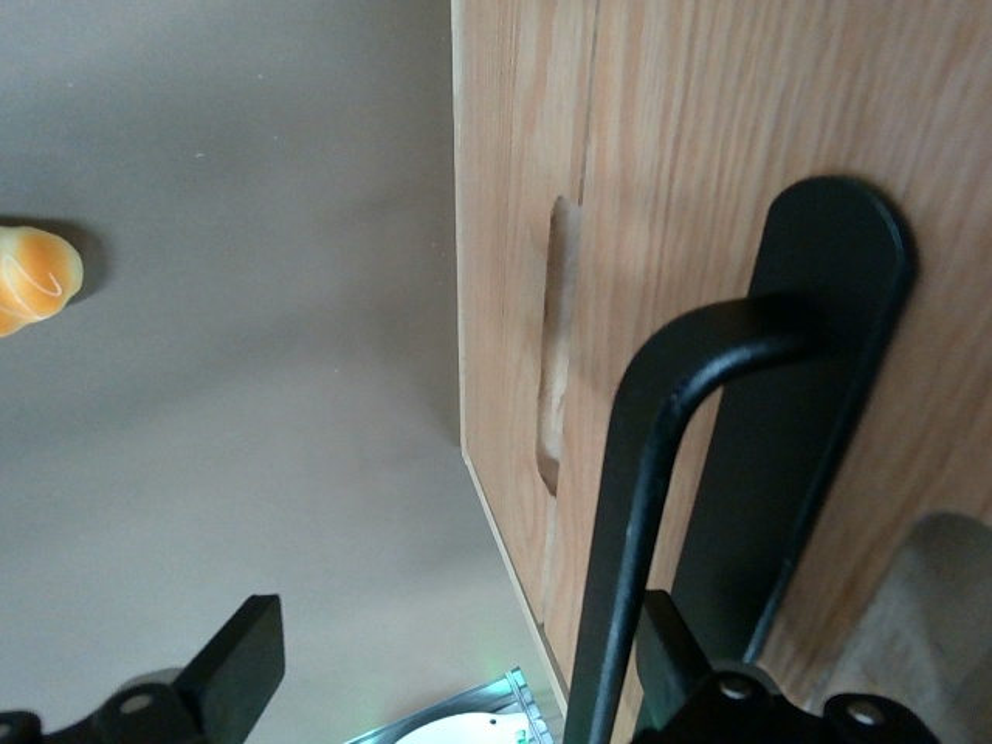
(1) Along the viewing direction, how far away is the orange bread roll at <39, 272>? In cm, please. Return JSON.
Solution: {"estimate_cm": 27.2}
